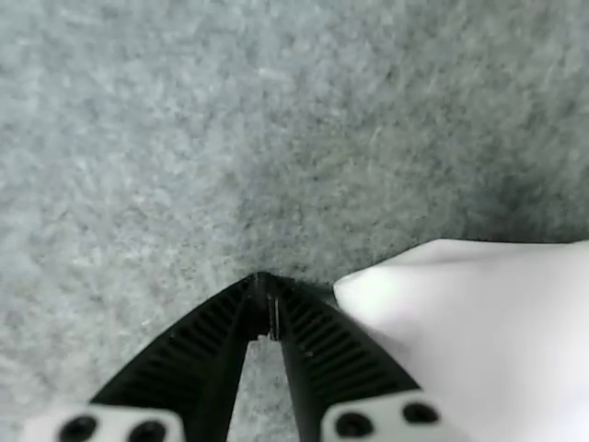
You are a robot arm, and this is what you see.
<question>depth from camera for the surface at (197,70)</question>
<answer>9.7 cm</answer>
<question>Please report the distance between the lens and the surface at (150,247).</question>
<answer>11.3 cm</answer>
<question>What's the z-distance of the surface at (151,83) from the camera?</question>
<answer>9.8 cm</answer>
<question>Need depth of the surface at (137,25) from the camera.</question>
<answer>9.3 cm</answer>
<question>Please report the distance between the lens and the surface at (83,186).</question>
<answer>10.7 cm</answer>
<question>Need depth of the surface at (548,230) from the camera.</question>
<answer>11.3 cm</answer>
